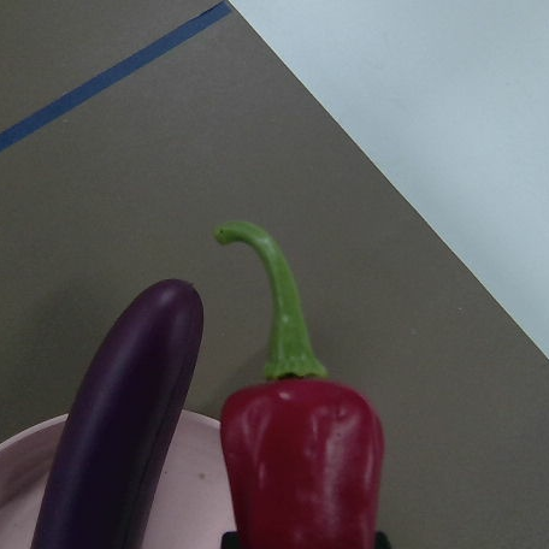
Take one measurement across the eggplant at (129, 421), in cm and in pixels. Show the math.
Real size ≈ 4.0 cm
Edges: (72, 404), (172, 435)
Apparent size = √((172 − 72)² + (435 − 404)²) = 105 px
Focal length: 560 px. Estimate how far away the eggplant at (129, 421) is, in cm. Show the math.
Distance = focal length × real size / apparent size = 560 × 4.0 / 105 = 21.3 cm
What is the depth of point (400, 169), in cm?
42.1
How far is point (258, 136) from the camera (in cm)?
32.0
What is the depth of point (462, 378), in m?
0.283
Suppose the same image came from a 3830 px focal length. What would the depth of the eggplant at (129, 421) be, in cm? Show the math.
Distance = focal length × real size / apparent size = 3830 × 4.0 / 105 = 145.9 cm
